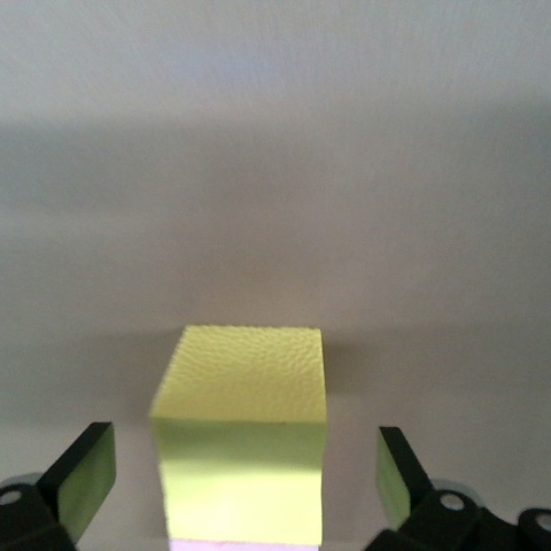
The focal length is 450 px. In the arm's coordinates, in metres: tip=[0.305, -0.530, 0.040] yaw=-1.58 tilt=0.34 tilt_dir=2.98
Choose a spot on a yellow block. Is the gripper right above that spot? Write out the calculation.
Yellow block: at (239, 441)
Spot straight below the gripper: (246, 448)
Offset right in the image ≈ 0.001 m
Offset up in the image ≈ 0.019 m
Image right, in the arm's axes = (cos(yaw), sin(yaw)) = (cos(-1.58), sin(-1.58)) = (-0.009, -1.000)
Image up, in the arm's axes = (-sin(yaw), cos(yaw)) = (1.000, -0.009)
Move = offset right × image right + offset up × image up = 0.001 × (-0.009, -1.000) + 0.019 × (1.000, -0.009) = (0.019, -0.001) m
Goal = tip + move = (0.305, -0.530) + (0.019, -0.001) = (0.324, -0.531) m
Length of the move = √(0.019² + (-0.001)²) = 0.019 m
Lined up (within 0.02 m)? 0.019 < 0.02, so yes
